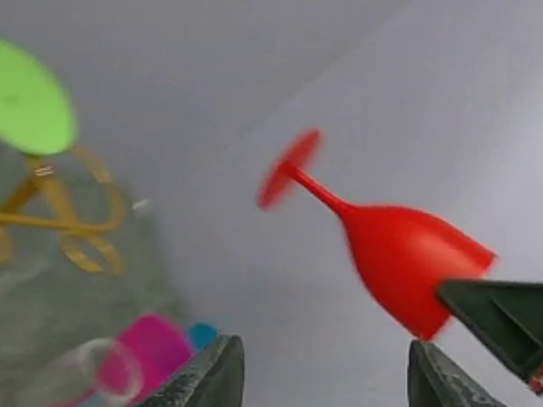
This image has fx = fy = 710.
If you measured from the camera, would point (71, 359) or point (292, 315) be closer?
point (71, 359)

Give the depth of point (172, 308) relative to the camera. Round it.
1.08 meters

Give the depth of point (185, 308) relative to the camera. Round it.
1.10 meters

Tell me which of point (487, 310) and point (8, 35) is more distant from the lens.
point (8, 35)

Report the depth value at point (500, 277). Round it.
0.89 meters

Q: distance between point (500, 277) and point (172, 308)? Round it.
0.49 meters

